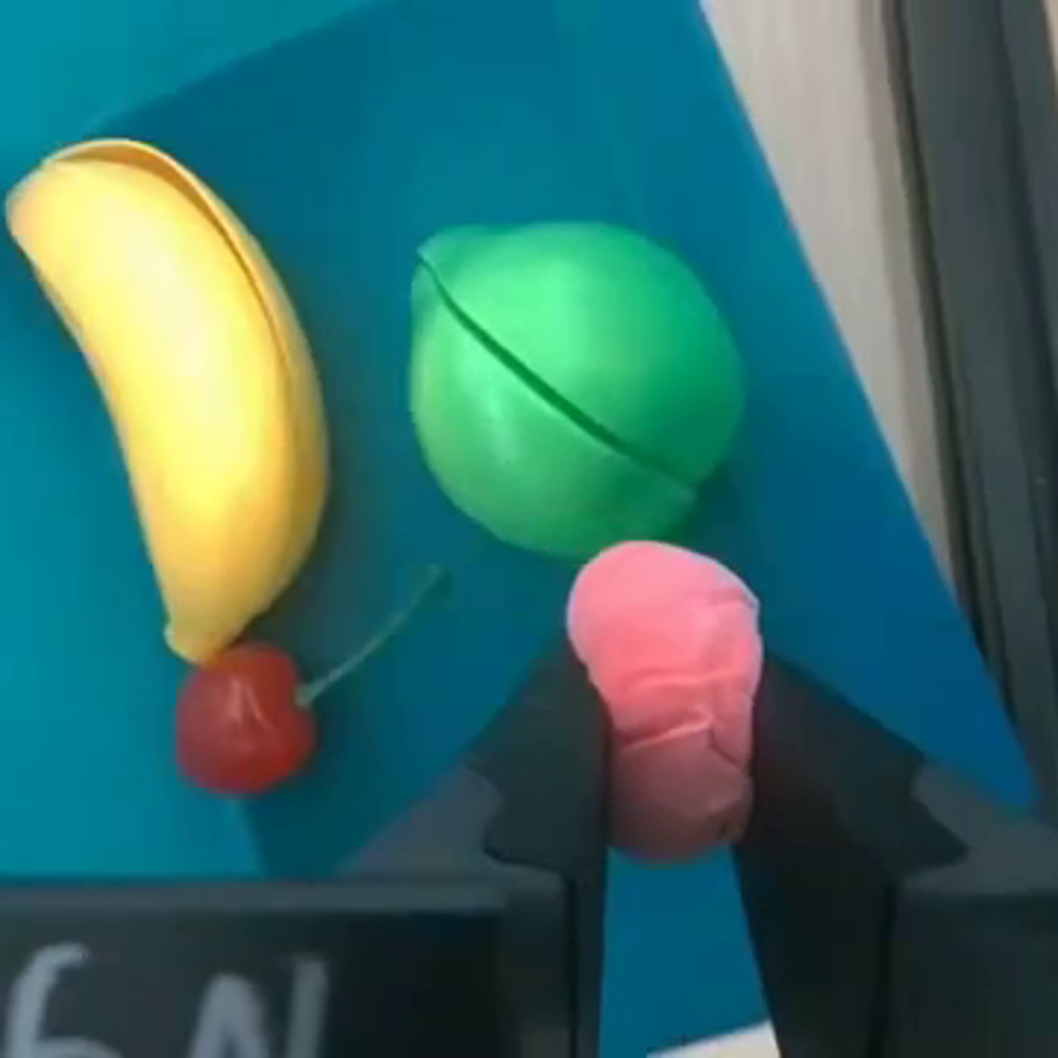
Input: How far away does the blue tupperware sit from the point where this was shot?
Output: 18.3 cm
Input: Before I go further, how long is the banana?
Output: 8.2 cm
Input: What's the distance from my viewpoint to the pink ball?
Output: 9.4 cm
Input: To grasp the banana, what opening width is needed?
Output: 3.2 cm
